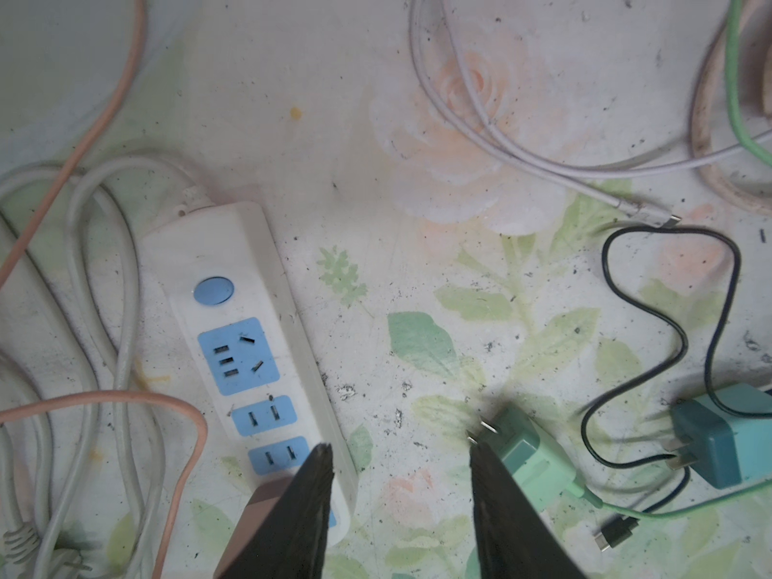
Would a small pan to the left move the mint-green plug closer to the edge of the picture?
yes
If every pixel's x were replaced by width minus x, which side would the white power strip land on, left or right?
right
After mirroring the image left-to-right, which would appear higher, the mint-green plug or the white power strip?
the white power strip
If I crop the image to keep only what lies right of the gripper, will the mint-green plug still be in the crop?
yes
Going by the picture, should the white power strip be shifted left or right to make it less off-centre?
right
